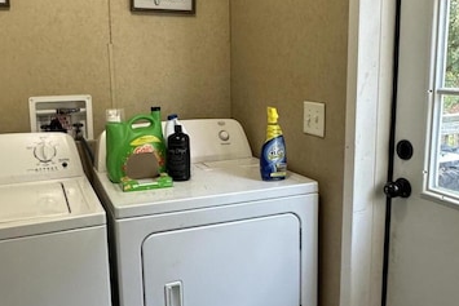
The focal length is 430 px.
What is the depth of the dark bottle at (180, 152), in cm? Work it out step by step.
Edges: (178, 123), (178, 182)
Physical size ≈ 22.9 cm
Apparent size = 182 - 123 = 59 px
Distance = focal length * physical size / apparent size = 430 * 22.9 / 59 = 166.9 cm
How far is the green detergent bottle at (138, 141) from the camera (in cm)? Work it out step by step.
Edges: (118, 111), (118, 184)
Physical size ≈ 28.1 cm
Apparent size = 184 - 111 = 73 px
Distance = focal length * physical size / apparent size = 430 * 28.1 / 73 = 165.5 cm
